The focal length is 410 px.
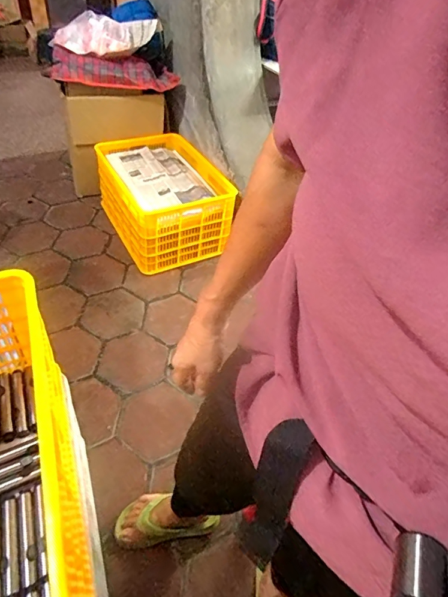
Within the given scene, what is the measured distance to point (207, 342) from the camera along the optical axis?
51.4 centimetres

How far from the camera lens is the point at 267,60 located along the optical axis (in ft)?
5.377

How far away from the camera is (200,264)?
1.701 meters

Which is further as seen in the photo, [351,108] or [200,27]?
[200,27]

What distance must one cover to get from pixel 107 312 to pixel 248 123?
957 millimetres

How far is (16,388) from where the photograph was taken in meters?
0.890

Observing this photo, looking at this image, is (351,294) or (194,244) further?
(194,244)

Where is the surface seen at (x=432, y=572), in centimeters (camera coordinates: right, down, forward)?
(10.0, 13.1, 21.8)

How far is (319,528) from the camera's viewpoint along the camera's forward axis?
319mm

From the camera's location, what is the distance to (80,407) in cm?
124.7

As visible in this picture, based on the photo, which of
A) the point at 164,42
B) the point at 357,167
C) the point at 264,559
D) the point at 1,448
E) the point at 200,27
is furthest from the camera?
the point at 164,42

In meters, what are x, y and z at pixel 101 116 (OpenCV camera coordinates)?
(-0.524, -0.780, 1.655)

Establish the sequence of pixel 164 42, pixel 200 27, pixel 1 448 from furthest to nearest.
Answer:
pixel 164 42
pixel 200 27
pixel 1 448

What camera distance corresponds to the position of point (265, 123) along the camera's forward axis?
1.685 m

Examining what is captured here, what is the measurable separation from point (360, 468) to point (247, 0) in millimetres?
1716

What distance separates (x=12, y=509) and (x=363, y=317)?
31.20 inches

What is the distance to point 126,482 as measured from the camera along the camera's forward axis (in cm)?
111.7

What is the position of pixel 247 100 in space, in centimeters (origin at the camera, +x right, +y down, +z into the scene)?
(9.9, -83.0, 162.8)

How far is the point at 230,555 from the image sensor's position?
103.8 centimetres

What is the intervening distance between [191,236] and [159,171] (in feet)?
1.187

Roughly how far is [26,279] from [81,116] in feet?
3.757

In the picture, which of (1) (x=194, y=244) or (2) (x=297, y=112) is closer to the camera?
(2) (x=297, y=112)

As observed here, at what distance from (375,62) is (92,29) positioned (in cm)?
173.7
